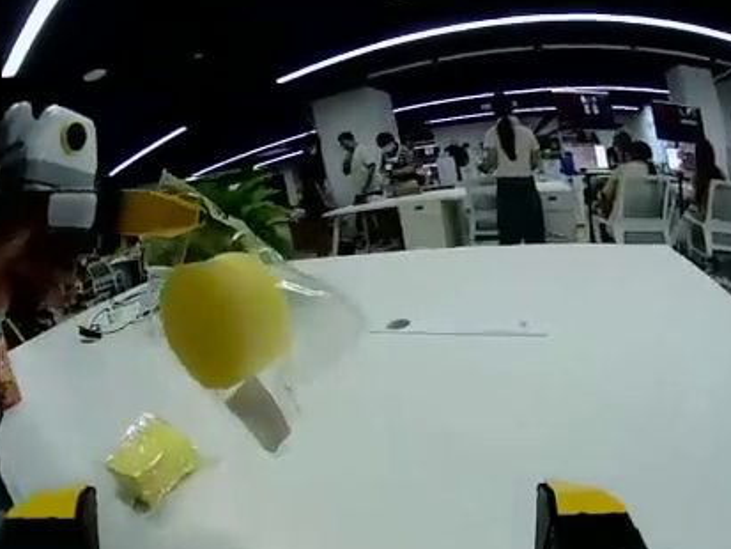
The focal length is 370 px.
1. Could you estimate how far the spot at pixel [204, 399] is from the camera? Tell me briefly.
About 480 millimeters.
2. In this image, which is closer: the spot at pixel [439, 101] or the spot at pixel [349, 413]? Tell me briefly.
The nearer one is the spot at pixel [349, 413].
3. Work out how far the spot at pixel [546, 535] is from the camera's viewpoint. Tell me briefly.
The depth is 73 millimeters.
4. Could you estimate how far the spot at pixel [20, 362] is from the camera? Tell me briefly.
The camera is 855 millimeters from the spot at pixel [20, 362].
5. Figure out whether the spot at pixel [324, 542] or the spot at pixel [80, 425] is nearer the camera. Tell me briefly.
The spot at pixel [324, 542], by the look of it.
6. Could you tell me how far apart the spot at pixel [204, 399] and the spot at pixel [20, 362] really are? Tell me briefly.
It's about 1039 millimeters.
